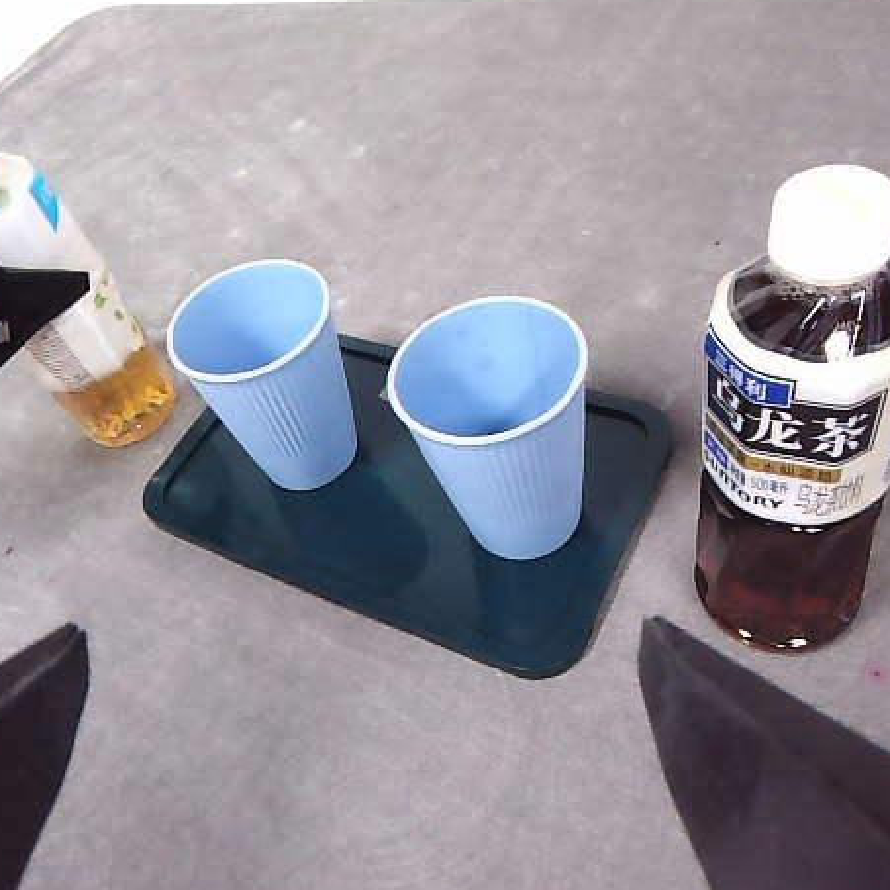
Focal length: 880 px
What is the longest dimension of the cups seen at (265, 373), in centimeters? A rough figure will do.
Roughly 12cm.

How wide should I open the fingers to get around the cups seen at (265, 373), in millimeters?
It's about 72mm across.

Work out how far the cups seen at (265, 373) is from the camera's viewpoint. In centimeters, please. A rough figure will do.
Somewhere near 41cm.

